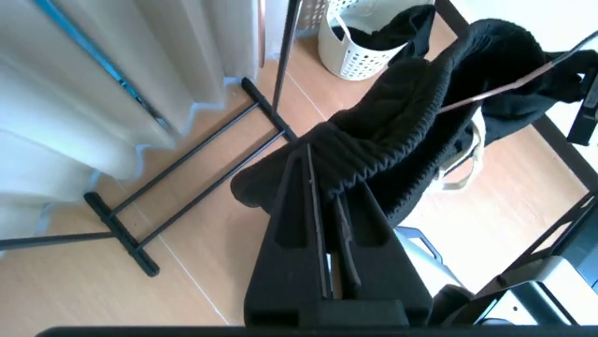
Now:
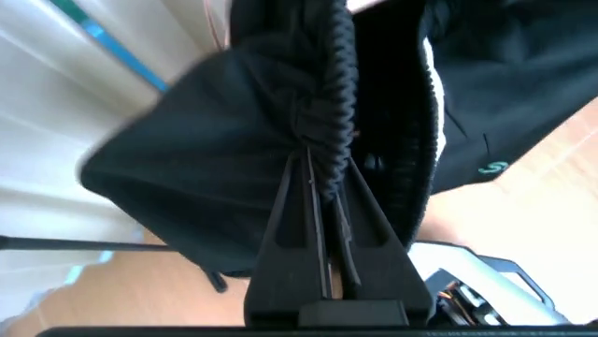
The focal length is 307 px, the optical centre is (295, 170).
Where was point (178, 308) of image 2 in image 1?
[101, 298]
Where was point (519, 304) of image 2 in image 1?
[423, 263]
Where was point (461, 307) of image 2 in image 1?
hidden
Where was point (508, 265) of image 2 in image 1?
[414, 232]
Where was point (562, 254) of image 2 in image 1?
[446, 221]
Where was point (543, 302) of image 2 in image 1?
[435, 258]
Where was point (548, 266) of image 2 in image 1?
[436, 231]
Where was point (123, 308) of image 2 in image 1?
[25, 307]
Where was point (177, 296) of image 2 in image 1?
[98, 286]
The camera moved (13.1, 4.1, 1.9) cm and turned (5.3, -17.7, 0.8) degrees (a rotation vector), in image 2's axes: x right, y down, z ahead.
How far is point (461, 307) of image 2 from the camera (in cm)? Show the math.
In image 1: hidden, so can't triangulate
Depth: about 88.4 cm
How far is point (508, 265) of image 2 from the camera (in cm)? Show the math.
In image 1: (414, 232)
Lens distortion: small
Corrected for the turn = (414, 232) rotated by (-5.3, 17.7, -0.8) degrees = (550, 275)
Disparity in x = 550 - 508 = 42 px
Pixels from centre = 550 - 295 = 255 px
Depth = (focal length * move right - pixels from centre * move ahead) / disparity = (307 * 13.1 - 255 * 1.9) / 42 = (4021.7 - 484.5) / 42 = 3537.2 / 42 = 84.2 cm
